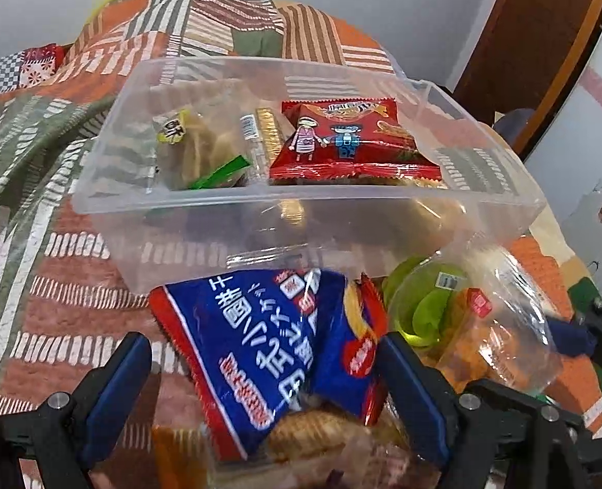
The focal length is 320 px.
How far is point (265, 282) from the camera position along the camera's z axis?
0.120 meters

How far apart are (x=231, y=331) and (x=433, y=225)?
113mm

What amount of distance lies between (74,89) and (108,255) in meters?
0.183

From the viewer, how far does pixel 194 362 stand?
0.105 metres

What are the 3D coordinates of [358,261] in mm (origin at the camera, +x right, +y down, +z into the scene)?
(32, 9, 170)

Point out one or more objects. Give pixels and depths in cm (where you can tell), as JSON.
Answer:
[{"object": "clear plastic box", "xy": [306, 227]}, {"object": "patchwork quilt", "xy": [7, 247], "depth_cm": 14.1}, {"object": "blue biscuit packet", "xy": [260, 345], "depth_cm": 10.3}, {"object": "red packet", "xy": [347, 144], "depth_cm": 16.2}]

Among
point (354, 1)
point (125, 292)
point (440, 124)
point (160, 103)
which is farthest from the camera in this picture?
point (354, 1)

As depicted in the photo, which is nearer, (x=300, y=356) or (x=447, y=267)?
(x=300, y=356)

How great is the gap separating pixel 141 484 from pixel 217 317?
0.081m

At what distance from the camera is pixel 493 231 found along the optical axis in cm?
17.5

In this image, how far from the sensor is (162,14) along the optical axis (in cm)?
38.4

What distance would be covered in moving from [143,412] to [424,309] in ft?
0.460

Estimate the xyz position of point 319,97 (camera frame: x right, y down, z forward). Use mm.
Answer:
(18, -120, 241)

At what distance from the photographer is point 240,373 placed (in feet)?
0.323

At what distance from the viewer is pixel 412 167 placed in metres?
0.156

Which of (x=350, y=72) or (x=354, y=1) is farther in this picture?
(x=354, y=1)

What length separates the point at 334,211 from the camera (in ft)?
0.424

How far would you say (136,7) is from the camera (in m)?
0.437
